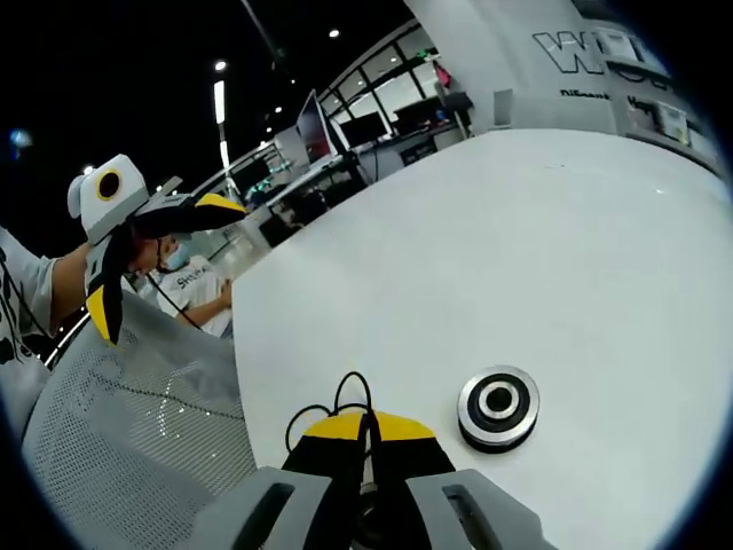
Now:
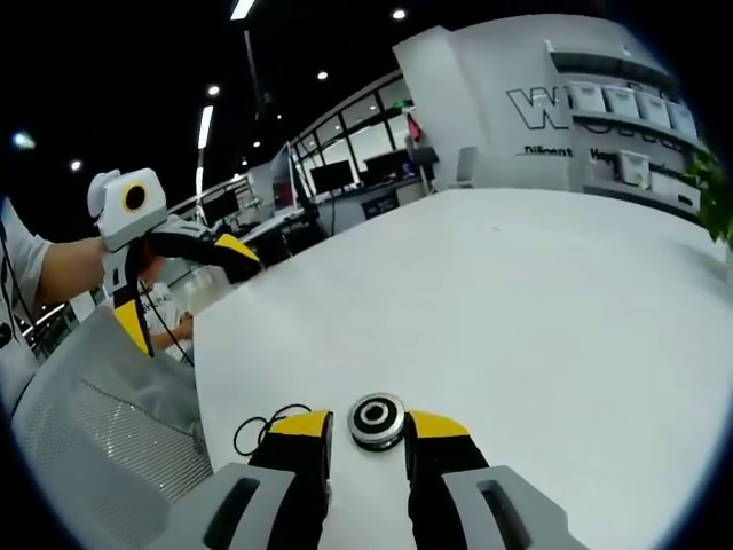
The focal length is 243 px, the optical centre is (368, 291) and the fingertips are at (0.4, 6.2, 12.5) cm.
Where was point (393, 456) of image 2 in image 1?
[514, 459]
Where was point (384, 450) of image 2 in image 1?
[502, 452]
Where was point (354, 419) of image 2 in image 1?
[468, 408]
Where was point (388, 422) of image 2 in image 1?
[519, 412]
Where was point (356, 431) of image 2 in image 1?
[470, 425]
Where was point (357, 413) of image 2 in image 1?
[473, 398]
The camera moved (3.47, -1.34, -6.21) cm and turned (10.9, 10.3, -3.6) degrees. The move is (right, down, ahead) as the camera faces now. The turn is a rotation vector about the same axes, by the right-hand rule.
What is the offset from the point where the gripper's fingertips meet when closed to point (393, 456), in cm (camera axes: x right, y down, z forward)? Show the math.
In image 1: (514, 459)
Lens distortion: too large to triangulate
Depth ≈ 13.8 cm
Right of the camera ≈ 1.7 cm
Down from the camera ≈ 11.3 cm
From the fingertips = (right, down, depth) - fingertips = (1.7, 11.3, 13.8) - (0.4, 6.2, 12.5) = (1.3, 5.1, 1.3) cm
Would closing now pinch that exact spot? no
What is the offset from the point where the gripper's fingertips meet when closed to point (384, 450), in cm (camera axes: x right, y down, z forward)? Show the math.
In image 1: (502, 452)
Lens distortion: too large to triangulate
Depth ≈ 14.4 cm
Right of the camera ≈ 1.1 cm
Down from the camera ≈ 11.2 cm
From the fingertips = (right, down, depth) - fingertips = (1.1, 11.2, 14.4) - (0.4, 6.2, 12.5) = (0.7, 5.0, 1.9) cm
Would closing now pinch that exact spot? no
